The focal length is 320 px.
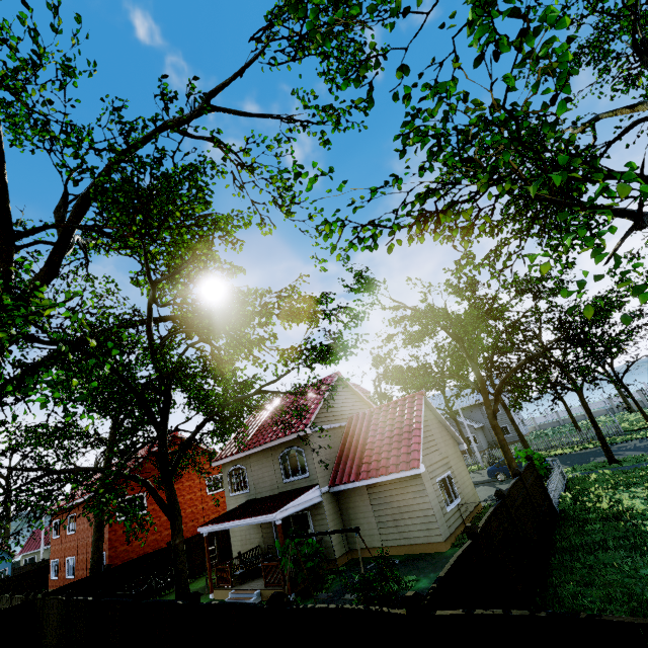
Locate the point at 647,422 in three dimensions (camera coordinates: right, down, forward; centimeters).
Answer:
(3025, 923, 3030)

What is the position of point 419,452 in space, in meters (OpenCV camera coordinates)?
(4.32, 5.79, 14.64)

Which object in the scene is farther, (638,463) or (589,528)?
(638,463)

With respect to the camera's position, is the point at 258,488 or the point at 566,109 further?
the point at 258,488

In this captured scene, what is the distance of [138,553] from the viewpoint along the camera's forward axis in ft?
74.4

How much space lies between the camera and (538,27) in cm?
258

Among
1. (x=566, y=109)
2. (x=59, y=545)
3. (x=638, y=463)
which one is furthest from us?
(x=59, y=545)

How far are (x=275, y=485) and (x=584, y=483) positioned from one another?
16.6m

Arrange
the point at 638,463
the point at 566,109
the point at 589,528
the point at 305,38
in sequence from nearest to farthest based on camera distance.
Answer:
the point at 566,109
the point at 589,528
the point at 305,38
the point at 638,463

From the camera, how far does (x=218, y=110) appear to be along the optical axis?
13.1 metres

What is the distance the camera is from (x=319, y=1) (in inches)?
104

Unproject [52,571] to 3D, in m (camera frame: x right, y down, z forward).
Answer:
(-23.24, 21.17, 27.70)

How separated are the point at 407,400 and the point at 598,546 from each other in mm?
9244

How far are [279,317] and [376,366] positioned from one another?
16683 millimetres

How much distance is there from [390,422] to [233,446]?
10677 millimetres

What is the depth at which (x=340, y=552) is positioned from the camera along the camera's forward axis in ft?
51.0

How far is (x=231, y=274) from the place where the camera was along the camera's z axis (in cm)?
989

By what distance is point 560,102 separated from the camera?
258 cm

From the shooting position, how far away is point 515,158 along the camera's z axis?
761cm

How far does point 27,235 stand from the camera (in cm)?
1262

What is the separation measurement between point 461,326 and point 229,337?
12.7 m

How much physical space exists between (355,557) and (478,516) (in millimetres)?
6543

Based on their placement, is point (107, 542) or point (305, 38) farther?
point (107, 542)
